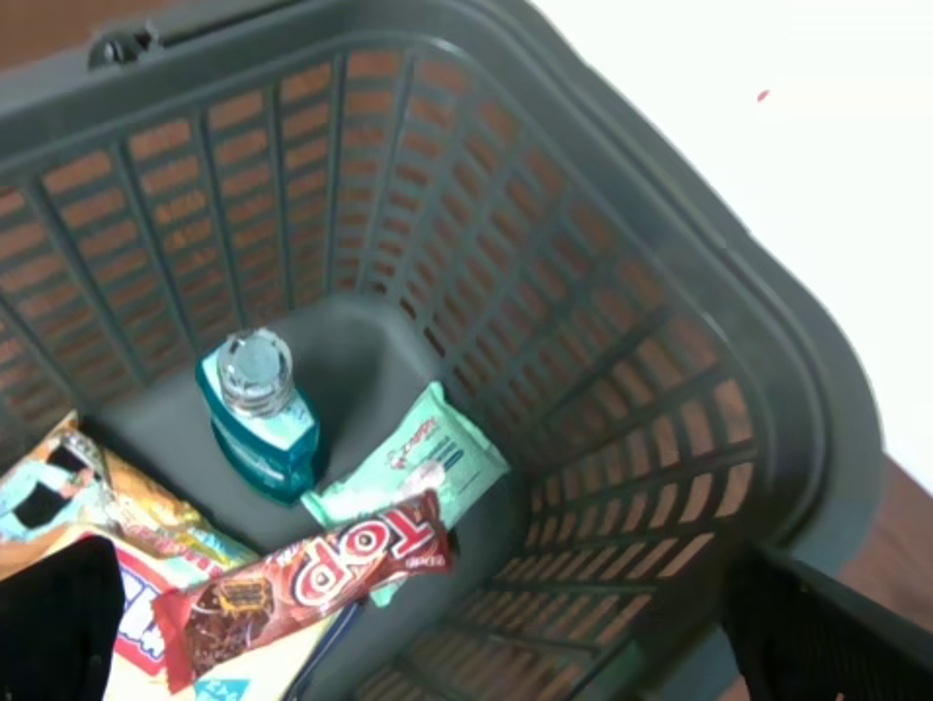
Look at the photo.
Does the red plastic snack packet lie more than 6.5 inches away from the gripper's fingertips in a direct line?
yes

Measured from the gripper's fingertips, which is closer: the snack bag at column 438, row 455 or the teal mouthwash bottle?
the teal mouthwash bottle

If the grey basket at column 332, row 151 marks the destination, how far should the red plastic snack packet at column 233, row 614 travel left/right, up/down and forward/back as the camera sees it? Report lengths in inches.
right by 2.1 inches, up by 9.9 inches, forward by 0.4 inches

